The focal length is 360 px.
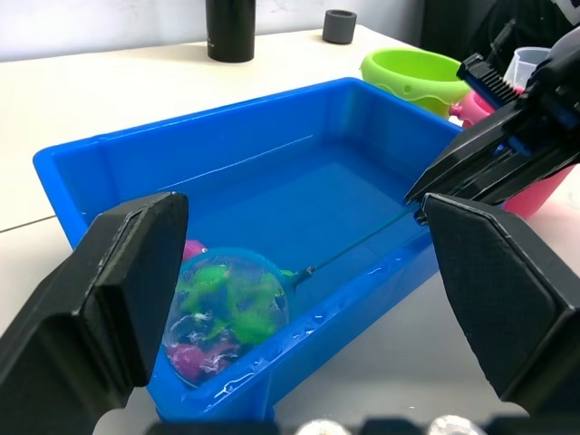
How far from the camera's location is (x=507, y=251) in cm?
6.6

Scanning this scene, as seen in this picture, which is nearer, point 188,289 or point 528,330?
point 528,330

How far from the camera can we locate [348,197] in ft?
1.024

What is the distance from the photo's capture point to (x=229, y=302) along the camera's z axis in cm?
19.3

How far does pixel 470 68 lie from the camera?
19.0 centimetres

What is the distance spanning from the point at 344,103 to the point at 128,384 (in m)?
0.334

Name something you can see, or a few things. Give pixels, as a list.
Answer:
- net handle [349,246]

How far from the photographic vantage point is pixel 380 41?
78.5 cm

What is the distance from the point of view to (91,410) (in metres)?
0.061

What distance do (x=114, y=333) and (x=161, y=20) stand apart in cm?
66.9

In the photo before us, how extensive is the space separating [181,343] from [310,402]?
7.5 centimetres

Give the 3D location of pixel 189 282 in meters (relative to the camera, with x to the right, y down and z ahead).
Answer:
(-0.054, 0.037, 0.196)

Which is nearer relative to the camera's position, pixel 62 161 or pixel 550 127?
pixel 550 127

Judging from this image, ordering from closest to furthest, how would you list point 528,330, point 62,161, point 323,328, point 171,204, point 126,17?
point 528,330, point 171,204, point 323,328, point 62,161, point 126,17

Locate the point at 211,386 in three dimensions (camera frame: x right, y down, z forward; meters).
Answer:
(-0.026, 0.059, 0.121)

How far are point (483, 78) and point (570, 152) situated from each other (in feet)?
0.195

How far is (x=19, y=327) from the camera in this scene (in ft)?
0.173

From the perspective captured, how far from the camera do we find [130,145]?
24.3 cm
